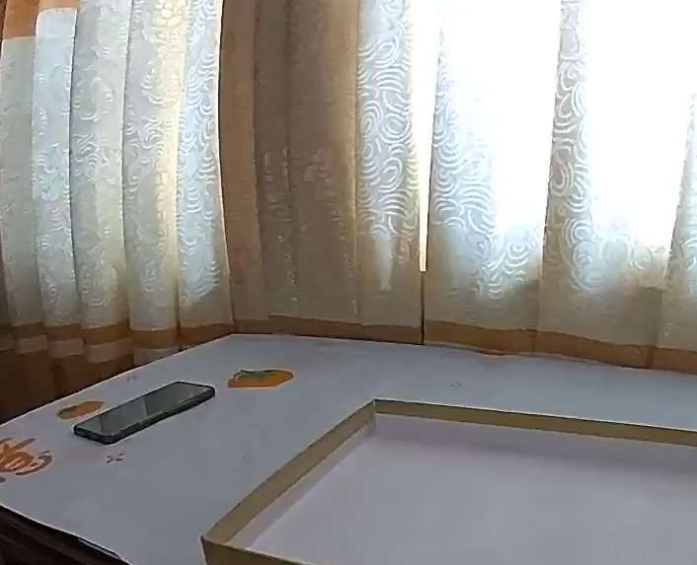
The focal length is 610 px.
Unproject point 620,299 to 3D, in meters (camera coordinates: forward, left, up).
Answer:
(0.690, -0.328, -0.011)

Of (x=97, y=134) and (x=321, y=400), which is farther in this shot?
(x=97, y=134)

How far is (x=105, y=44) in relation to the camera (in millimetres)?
967

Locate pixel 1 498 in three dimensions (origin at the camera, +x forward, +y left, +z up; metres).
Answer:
(0.426, 0.299, -0.156)

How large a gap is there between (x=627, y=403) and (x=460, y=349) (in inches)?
10.68

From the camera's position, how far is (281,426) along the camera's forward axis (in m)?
0.551

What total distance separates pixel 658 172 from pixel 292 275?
0.527m

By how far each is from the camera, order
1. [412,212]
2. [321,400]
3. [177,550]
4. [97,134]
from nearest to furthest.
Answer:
[177,550] → [321,400] → [412,212] → [97,134]

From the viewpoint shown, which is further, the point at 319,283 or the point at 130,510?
the point at 319,283

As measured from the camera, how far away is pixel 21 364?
123.6cm

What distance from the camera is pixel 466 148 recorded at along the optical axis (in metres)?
0.738

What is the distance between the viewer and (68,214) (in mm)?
1066

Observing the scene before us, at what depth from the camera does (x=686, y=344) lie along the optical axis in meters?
0.654

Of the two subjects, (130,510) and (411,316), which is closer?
(130,510)

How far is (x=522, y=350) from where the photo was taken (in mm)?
768

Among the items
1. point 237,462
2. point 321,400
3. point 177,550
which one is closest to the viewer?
point 177,550

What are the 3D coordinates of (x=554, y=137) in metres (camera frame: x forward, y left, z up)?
(0.679, -0.233, 0.180)

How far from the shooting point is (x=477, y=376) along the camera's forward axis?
68.1 centimetres

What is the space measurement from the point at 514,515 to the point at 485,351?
43.2cm

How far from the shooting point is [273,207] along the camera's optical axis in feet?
2.923

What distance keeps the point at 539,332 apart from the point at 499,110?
0.288 meters

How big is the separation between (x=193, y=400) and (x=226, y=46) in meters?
0.539

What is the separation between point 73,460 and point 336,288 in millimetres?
469
